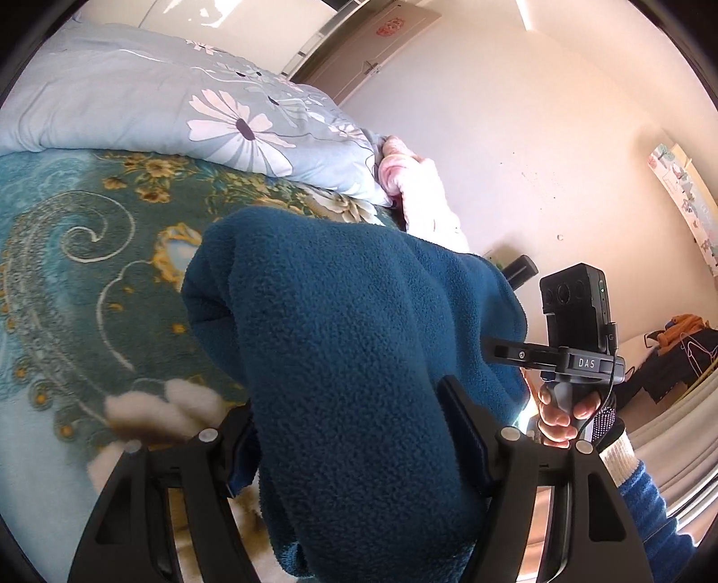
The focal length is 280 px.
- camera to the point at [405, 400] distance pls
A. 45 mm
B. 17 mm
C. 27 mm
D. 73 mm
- D. 73 mm
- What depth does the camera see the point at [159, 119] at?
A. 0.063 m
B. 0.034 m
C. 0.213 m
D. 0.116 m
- C. 0.213 m
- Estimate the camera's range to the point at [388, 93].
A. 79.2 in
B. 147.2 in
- A. 79.2 in
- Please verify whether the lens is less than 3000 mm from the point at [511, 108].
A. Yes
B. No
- A. Yes
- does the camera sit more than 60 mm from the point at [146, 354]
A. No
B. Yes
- B. Yes
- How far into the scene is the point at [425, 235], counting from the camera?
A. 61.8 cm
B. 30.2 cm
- A. 61.8 cm
